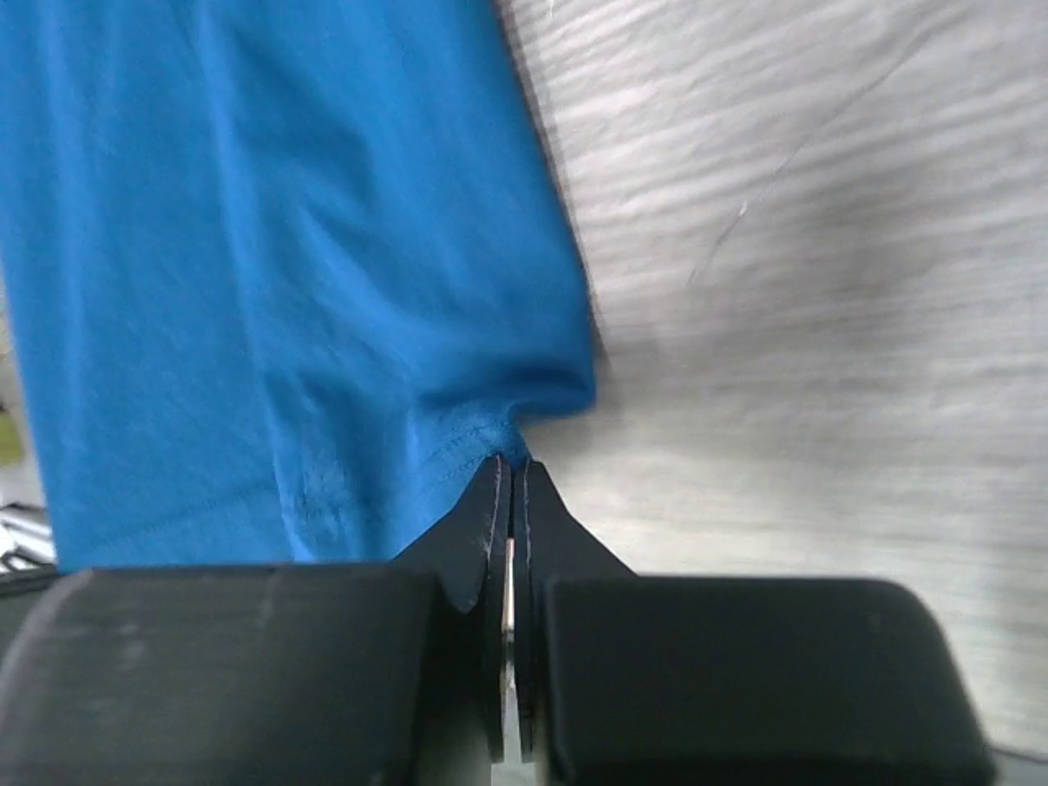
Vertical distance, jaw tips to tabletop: 1.0 inches
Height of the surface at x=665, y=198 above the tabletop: 0.0 inches
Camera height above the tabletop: 5.0 inches
